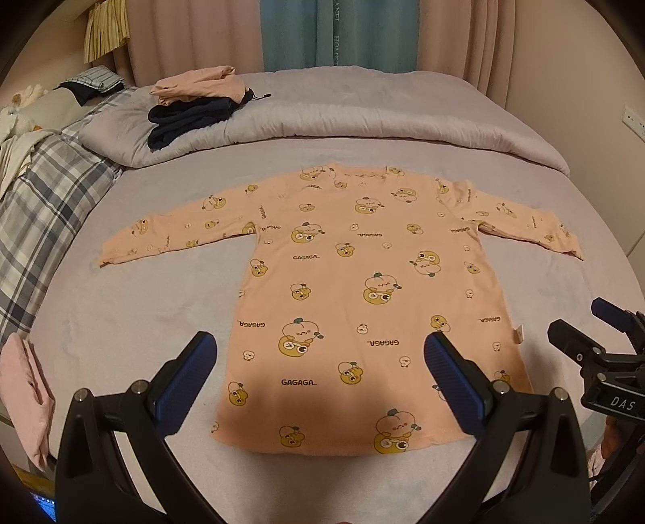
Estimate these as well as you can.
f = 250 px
Prompt: The peach printed shirt @ [355, 289] or the rolled duvet @ [363, 120]: which one is farther away from the camera?
Response: The rolled duvet

Prompt: In terms of distance from the camera, does the surface at [351, 444] exceed the bed @ [141, 322]? True or false?
Response: False

Prompt: Can you estimate how far the bed @ [141, 322] is from the surface at [351, 444]?
Response: 29.4cm

Prompt: Along the viewing direction, how far away is the surface at [502, 361]?
Response: 21.3cm

Prompt: Quick one: depth of the surface at [248, 229]?
Response: 36.2cm

